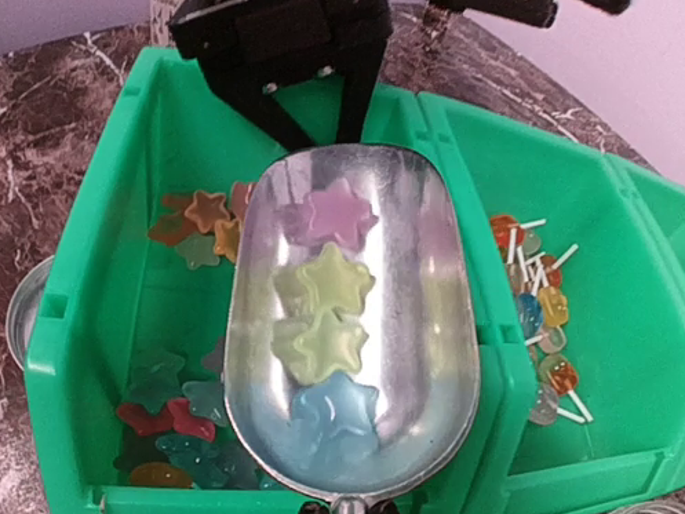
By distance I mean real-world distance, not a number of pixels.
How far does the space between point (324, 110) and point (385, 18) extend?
6.7 centimetres

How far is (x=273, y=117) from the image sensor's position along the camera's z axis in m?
0.178

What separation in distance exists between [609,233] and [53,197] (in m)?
0.331

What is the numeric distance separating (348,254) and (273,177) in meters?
0.033

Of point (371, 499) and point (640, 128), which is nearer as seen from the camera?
point (371, 499)

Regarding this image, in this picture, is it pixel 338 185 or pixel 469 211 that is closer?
pixel 338 185

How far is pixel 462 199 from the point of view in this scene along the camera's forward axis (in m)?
0.165

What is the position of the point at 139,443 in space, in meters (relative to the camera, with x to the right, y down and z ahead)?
(-0.070, 0.063, 0.144)

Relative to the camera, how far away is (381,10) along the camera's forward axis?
5.08 inches

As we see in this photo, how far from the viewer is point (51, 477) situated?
95 millimetres

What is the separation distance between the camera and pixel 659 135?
1.515ft

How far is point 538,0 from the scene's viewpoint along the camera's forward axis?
15.5cm

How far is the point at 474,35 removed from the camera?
576mm

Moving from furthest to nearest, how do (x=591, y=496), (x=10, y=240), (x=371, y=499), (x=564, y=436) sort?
(x=10, y=240), (x=564, y=436), (x=591, y=496), (x=371, y=499)

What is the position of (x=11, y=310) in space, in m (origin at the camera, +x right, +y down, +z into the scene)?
(-0.171, 0.026, 0.202)

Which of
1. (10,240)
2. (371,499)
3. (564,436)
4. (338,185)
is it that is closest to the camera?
(371,499)

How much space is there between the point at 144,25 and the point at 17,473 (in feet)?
1.480

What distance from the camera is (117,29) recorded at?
427 millimetres

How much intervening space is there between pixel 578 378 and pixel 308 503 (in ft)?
0.633

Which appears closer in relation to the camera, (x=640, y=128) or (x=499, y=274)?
(x=499, y=274)

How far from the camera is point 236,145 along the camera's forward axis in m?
0.206

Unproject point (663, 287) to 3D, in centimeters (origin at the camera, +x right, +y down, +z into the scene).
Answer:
(14.7, 1.2, 18.2)

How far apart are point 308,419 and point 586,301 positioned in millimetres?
197
